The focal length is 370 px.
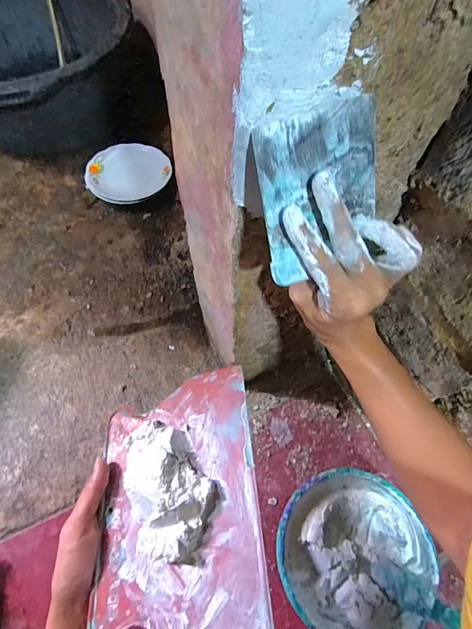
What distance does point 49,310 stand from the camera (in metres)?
0.761

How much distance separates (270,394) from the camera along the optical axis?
65.4cm

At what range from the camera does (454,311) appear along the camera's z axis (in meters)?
0.366

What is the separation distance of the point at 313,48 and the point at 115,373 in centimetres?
60.1

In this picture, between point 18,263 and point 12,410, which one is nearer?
point 12,410

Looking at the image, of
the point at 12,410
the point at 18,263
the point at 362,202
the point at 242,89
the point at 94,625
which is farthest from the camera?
the point at 18,263

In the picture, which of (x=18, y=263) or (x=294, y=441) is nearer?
(x=294, y=441)

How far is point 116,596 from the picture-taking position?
28.4 cm

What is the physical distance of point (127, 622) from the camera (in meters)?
0.272

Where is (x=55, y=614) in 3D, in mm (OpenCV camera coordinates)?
(-142, 236, 289)

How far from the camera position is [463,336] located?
367 millimetres

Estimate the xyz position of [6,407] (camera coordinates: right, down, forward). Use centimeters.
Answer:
(-39.9, 16.2, 63.8)

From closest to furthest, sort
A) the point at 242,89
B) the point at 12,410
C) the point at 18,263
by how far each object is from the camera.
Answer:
the point at 242,89
the point at 12,410
the point at 18,263

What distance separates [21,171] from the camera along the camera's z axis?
3.270 ft

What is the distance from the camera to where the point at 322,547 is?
50.4 cm

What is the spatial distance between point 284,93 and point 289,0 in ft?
0.139

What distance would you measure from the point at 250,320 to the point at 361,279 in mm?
206

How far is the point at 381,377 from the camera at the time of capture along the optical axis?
333 millimetres

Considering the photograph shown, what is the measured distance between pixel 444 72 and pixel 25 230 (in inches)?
35.89

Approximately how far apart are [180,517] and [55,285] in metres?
0.657

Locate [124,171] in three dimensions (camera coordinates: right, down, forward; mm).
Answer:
(-293, -374, 964)

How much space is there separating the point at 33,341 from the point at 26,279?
0.169 m

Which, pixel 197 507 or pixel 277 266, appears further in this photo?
pixel 197 507
